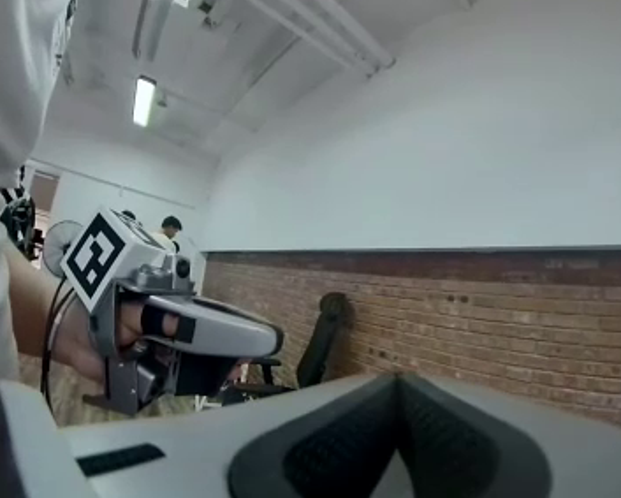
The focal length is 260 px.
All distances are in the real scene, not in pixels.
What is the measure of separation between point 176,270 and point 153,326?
0.065 meters

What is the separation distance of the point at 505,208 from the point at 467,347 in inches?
25.21

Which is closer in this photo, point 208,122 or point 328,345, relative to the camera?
point 328,345

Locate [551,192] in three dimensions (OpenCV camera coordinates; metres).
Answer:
(0.860, -0.215, 0.693)

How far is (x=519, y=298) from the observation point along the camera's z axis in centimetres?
84.2

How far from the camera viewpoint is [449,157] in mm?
1106

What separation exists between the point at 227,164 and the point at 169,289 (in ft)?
15.576

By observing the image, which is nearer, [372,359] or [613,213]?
[613,213]

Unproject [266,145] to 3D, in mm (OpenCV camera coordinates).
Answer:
(-567, -1238, 3202)

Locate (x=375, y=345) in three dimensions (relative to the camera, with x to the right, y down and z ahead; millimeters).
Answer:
(351, 559, 1441)

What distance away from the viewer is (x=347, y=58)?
173.3 cm

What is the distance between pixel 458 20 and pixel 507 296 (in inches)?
68.62

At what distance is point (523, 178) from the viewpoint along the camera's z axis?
0.794m

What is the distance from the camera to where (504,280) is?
913mm

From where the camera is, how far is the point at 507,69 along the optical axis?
89.5 centimetres

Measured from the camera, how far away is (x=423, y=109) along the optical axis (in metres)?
1.300

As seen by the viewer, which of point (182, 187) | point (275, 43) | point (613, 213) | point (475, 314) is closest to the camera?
point (613, 213)

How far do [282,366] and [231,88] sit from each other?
119.50 inches

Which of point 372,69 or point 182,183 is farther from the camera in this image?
point 182,183

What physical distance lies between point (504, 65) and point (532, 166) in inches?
24.19

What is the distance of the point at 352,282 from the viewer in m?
1.700

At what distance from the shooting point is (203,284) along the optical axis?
4.839 metres

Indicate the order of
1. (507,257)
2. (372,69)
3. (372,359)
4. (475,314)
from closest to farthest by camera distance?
1. (507,257)
2. (475,314)
3. (372,359)
4. (372,69)
